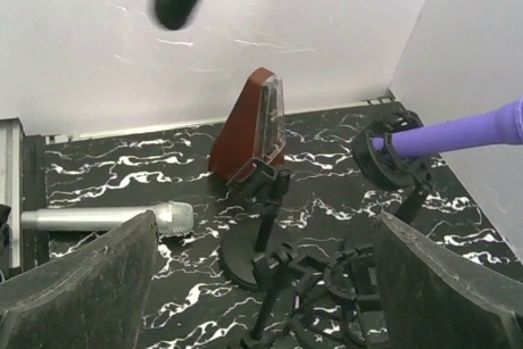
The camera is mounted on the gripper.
fingertips → the tripod stand at (279, 267) = 15.9 centimetres
